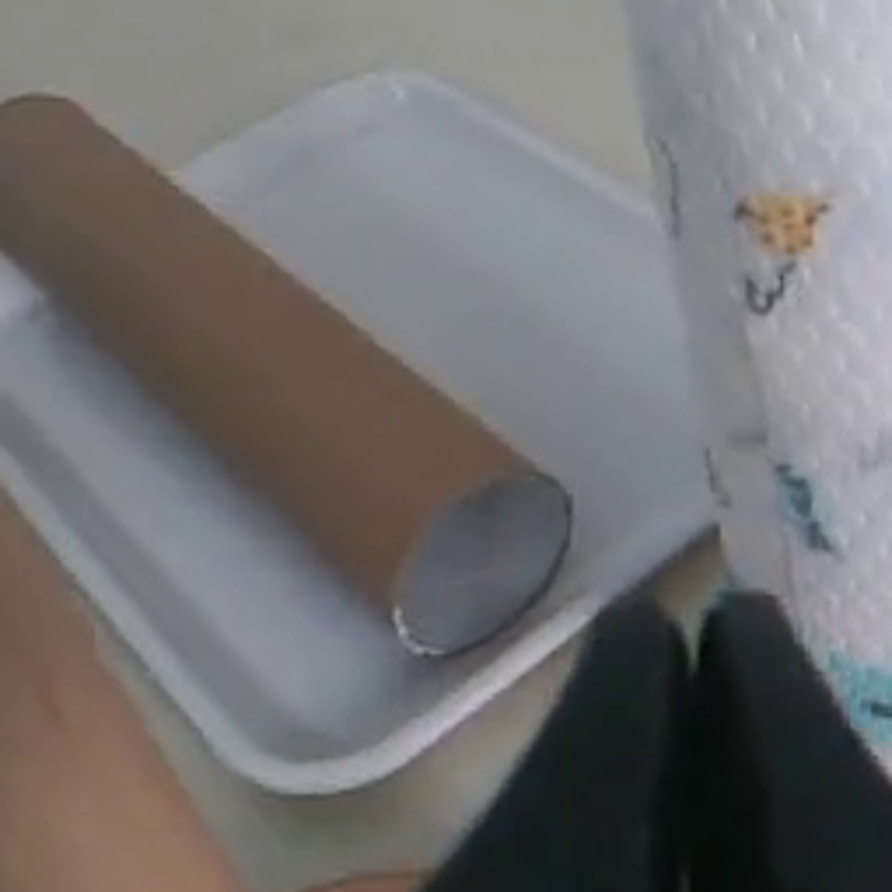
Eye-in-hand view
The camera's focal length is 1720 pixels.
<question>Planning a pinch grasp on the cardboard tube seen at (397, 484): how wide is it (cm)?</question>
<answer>4.7</answer>
